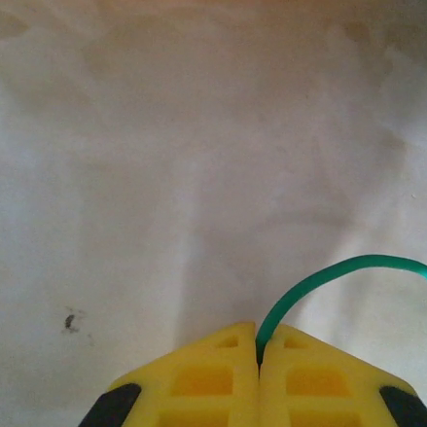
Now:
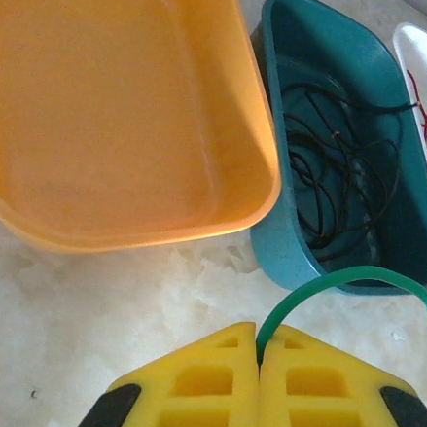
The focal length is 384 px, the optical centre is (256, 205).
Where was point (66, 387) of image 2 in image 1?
[141, 307]
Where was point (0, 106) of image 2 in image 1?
out of view
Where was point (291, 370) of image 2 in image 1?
on the gripper
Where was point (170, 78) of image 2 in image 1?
out of view
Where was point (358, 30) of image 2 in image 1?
out of view
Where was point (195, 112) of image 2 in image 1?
out of view
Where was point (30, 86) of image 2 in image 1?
out of view
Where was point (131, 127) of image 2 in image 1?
out of view
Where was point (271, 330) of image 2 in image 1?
on the gripper
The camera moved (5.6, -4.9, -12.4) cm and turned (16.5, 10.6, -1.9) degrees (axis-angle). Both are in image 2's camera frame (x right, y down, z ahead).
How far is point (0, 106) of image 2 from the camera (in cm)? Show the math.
Match in image 1: out of view, so can't triangulate
Depth by eye ≈ 21.7 cm
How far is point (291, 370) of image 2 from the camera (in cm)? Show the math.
Match in image 1: it moves with the camera, so can't triangulate
Depth by eye ≈ 7.1 cm
